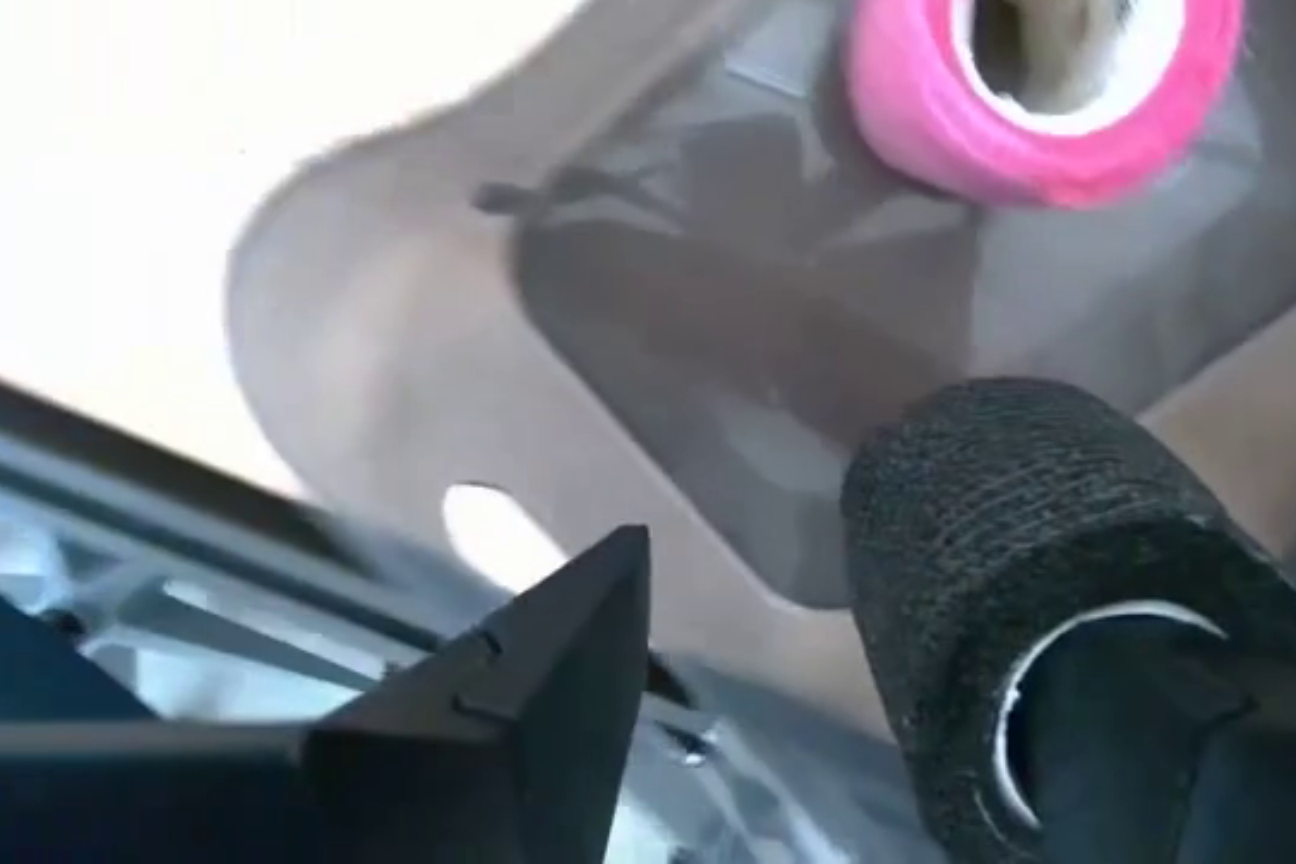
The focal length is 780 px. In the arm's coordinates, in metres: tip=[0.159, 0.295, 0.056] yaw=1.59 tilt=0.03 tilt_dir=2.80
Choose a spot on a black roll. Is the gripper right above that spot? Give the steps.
Black roll: pixel (1059, 577)
Going straight down, the gripper lands at: (782, 399)
Gap right in the image: about 0.025 m
Gap up in the image: about 0.010 m, after correcting for the viewing angle (in raw pixels, the point is below the landing spot)
Image right, in the arm's axes = (cos(yaw), sin(yaw)) = (cos(1.59), sin(1.59)) = (-0.019, 1.000)
Image up, in the arm's axes = (-sin(yaw), cos(yaw)) = (-1.000, -0.019)
Move = gap right * image right + gap up * image up = 0.025 * (-0.019, 1.000) + 0.010 * (-1.000, -0.019) = (-0.010, 0.025) m
New position = tip + move = (0.159, 0.295) + (-0.010, 0.025) = (0.149, 0.320) m
Length of the move = sqrt((-0.010)^2 + 0.025^2) = 0.027 m
Lined up (within 0.02 m)? 0.027 >= 0.02, so no
